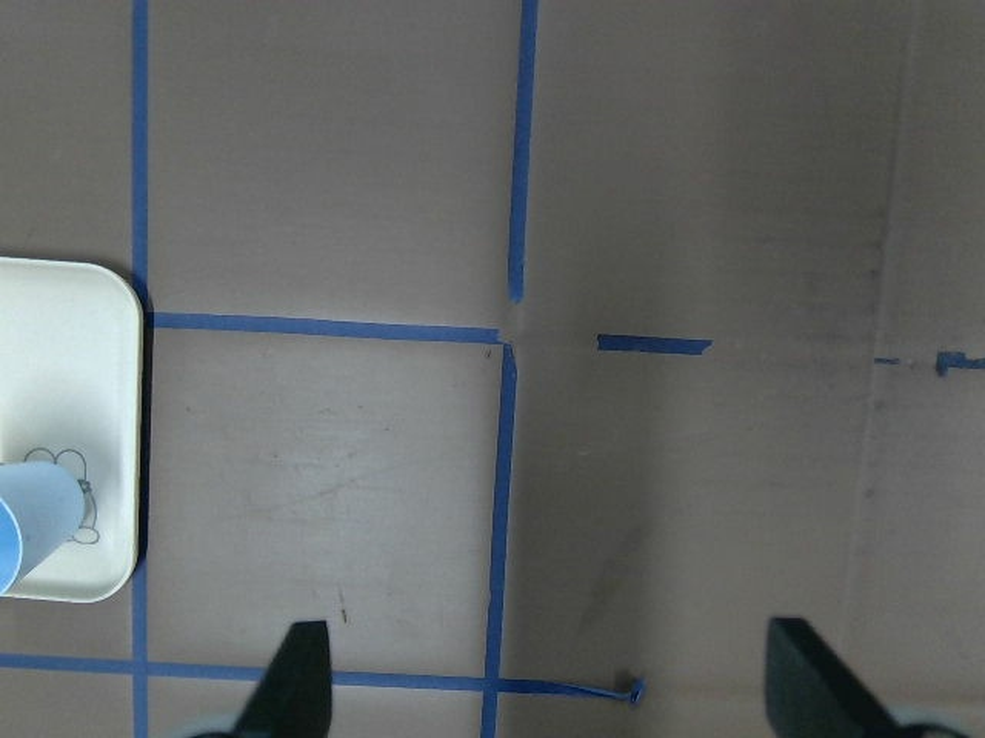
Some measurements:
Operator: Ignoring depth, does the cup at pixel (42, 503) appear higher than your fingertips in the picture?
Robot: Yes.
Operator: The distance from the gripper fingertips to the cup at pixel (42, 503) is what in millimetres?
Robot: 382 mm.
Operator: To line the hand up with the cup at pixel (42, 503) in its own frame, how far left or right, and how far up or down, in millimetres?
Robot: Left by 280 mm; down by 47 mm.
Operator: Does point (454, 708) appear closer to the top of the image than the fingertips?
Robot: No.
